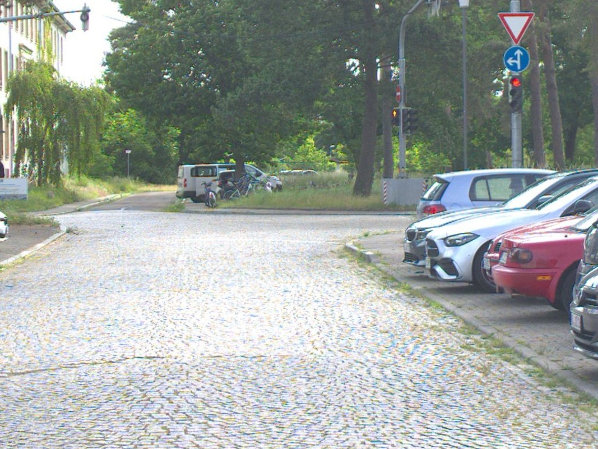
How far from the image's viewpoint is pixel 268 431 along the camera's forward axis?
35.7ft

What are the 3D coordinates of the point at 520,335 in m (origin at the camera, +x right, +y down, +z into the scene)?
(2.06, 1.03, 17.91)

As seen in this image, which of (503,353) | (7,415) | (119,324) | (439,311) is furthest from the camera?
(439,311)

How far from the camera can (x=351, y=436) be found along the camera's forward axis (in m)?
11.0

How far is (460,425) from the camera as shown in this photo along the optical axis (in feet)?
37.6

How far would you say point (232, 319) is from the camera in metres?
18.9

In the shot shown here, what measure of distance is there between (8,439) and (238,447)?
1376 mm

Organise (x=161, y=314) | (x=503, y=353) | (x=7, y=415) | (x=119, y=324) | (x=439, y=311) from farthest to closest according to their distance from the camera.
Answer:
(x=439, y=311)
(x=161, y=314)
(x=119, y=324)
(x=503, y=353)
(x=7, y=415)

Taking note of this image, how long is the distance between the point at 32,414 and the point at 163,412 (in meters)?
0.83

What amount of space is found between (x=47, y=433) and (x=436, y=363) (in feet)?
16.1

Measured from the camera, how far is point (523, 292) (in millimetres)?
19247

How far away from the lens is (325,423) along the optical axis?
11386 millimetres

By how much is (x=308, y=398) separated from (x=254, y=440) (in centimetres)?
222

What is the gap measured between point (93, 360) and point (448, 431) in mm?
4568

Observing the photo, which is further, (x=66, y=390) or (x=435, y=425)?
(x=66, y=390)

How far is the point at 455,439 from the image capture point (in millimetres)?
11018

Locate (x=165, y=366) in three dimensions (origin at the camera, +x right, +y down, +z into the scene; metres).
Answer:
(-1.01, 1.07, 14.58)

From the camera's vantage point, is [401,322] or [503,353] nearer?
[503,353]

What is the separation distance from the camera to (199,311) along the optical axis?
1999cm

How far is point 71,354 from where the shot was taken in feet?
51.6

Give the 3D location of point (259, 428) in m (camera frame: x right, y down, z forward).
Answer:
(-0.23, 1.16, 11.03)

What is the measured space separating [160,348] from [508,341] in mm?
3438
